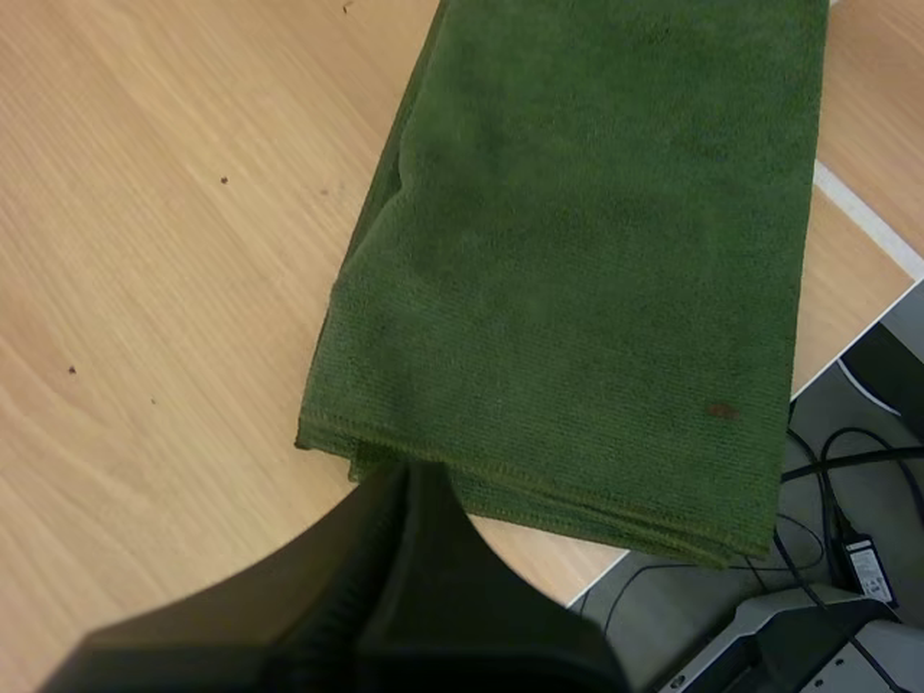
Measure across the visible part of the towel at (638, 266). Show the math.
True span ≈ 20.8 cm
Edge pixels: (354, 233), (799, 286)
Span in pixels = √((799 - 354)² + (286 - 233)²) = 448 px
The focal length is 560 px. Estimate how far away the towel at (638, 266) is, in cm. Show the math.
Depth = focal length × true span / span in pixels = 560 × 20.8 / 448 = 26.0 cm
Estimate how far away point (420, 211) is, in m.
0.261
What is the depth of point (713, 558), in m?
0.225
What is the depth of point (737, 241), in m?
0.269
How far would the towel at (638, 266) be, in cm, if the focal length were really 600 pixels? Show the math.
Depth = focal length × true span / span in pixels = 600 × 20.8 / 448 = 27.9 cm
